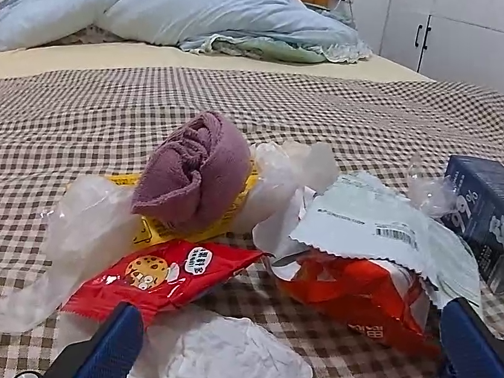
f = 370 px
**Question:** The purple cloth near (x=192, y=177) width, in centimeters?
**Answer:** 5.7

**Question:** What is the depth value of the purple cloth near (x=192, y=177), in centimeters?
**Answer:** 21.2

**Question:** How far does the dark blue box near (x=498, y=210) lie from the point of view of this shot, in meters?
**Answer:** 0.259

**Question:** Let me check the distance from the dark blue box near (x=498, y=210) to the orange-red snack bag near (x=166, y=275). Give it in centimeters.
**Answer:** 24.1

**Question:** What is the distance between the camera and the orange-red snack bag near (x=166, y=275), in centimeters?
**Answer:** 17.1

